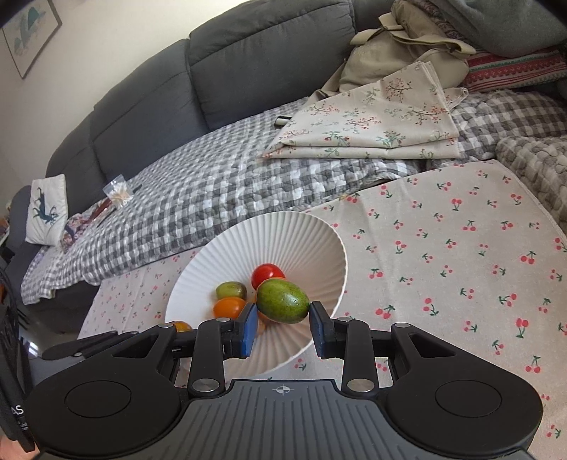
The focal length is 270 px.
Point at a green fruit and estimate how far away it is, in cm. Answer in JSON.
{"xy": [231, 288], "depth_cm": 28.5}
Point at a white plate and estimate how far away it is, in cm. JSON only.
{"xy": [298, 241], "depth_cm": 29.8}
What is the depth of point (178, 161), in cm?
70.6
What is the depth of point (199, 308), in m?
0.293
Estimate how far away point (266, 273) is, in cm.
26.8
